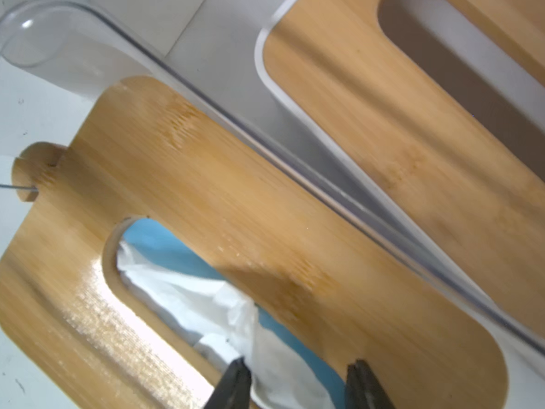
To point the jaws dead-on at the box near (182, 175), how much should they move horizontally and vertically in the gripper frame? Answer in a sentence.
You'd move 2 in left and 2 in up.

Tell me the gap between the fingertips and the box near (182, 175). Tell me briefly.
3 in in a straight line.

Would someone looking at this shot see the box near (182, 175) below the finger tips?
No.

